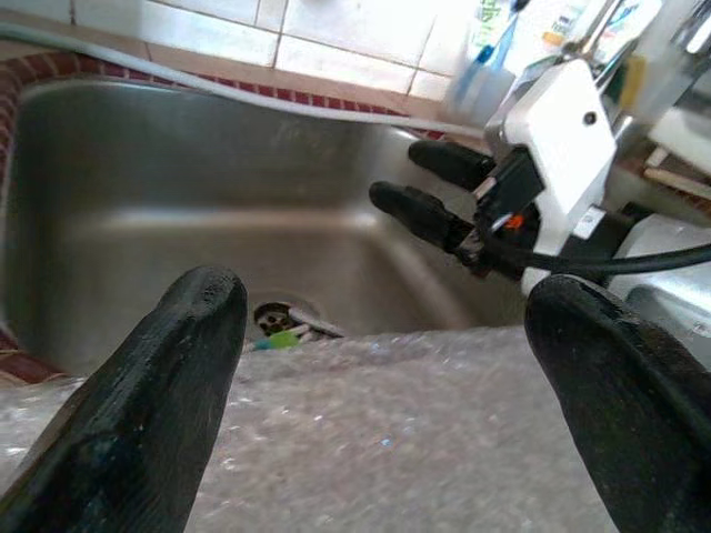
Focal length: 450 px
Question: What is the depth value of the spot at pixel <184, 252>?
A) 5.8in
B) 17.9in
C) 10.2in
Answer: B

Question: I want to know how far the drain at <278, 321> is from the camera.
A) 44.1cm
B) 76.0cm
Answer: A

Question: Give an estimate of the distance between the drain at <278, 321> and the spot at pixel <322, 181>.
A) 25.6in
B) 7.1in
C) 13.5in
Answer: B

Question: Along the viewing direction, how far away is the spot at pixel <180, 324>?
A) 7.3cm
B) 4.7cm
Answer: A

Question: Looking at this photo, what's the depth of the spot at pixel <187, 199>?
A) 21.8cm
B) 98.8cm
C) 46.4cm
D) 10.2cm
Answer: C

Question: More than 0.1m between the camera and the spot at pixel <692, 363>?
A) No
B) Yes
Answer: A

